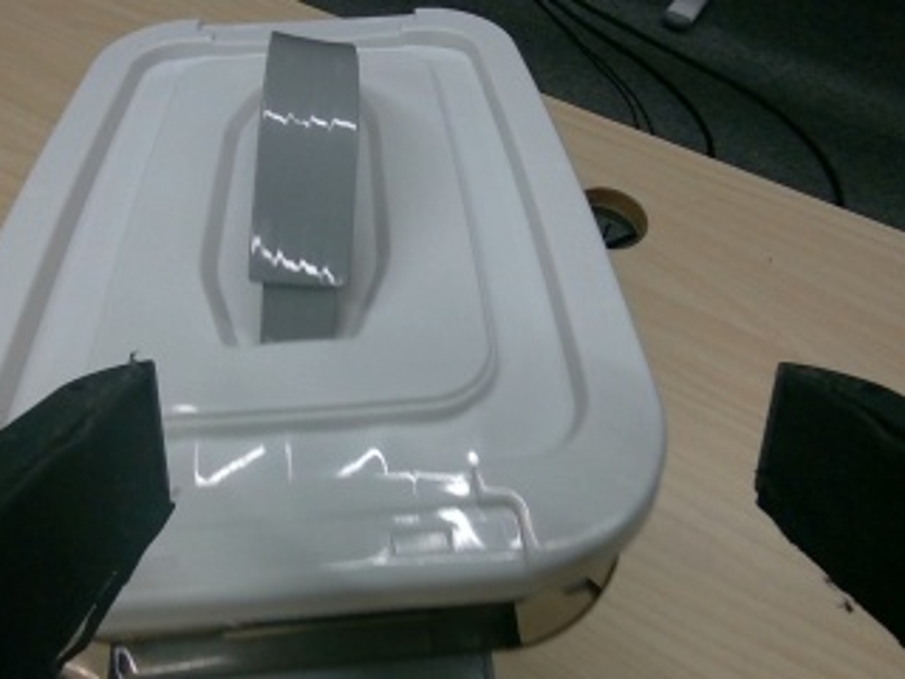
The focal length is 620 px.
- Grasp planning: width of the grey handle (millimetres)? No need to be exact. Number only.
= 28
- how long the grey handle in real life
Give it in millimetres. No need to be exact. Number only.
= 95
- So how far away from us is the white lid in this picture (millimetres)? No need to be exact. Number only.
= 181
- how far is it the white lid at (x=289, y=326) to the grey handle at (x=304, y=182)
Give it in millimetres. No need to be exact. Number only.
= 42
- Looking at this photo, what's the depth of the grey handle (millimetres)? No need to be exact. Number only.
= 179
